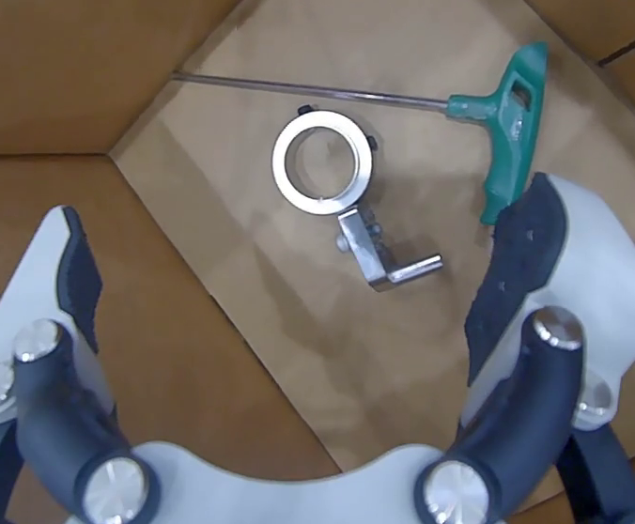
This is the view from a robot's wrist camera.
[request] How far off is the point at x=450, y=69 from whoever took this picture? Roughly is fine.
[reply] around 19cm
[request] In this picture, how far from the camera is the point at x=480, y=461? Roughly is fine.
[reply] around 7cm
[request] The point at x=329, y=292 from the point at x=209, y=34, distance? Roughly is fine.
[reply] around 15cm
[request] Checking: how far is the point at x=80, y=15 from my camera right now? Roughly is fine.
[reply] around 16cm
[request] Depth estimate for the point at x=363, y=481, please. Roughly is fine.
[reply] around 7cm
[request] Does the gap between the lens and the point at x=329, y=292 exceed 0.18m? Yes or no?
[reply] yes
